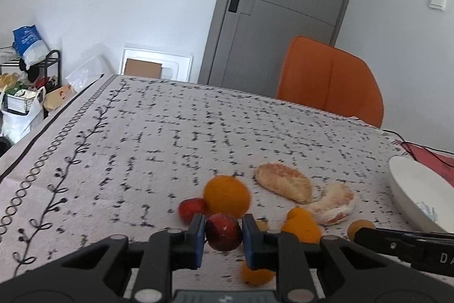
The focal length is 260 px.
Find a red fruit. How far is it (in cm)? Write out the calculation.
Position in the image: (224, 234)
Edge pixels: (224, 213), (224, 251)
Apparent size = 251 - 213 = 38 px
True size ≈ 2.0 cm
Depth = focal length * true size / apparent size = 260 * 2.0 / 38 = 13.7 cm
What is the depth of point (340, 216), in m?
0.249
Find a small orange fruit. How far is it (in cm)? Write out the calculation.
Position in the image: (226, 195)
Edge pixels: (204, 190), (250, 201)
Apparent size = sqrt((250 - 204)^2 + (201 - 190)^2) = 47 px
True size ≈ 4.0 cm
Depth = focal length * true size / apparent size = 260 * 4.0 / 47 = 22.1 cm
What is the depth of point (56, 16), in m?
1.279
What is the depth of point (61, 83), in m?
1.530
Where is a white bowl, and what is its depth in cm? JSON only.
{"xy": [428, 202], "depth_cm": 33.8}
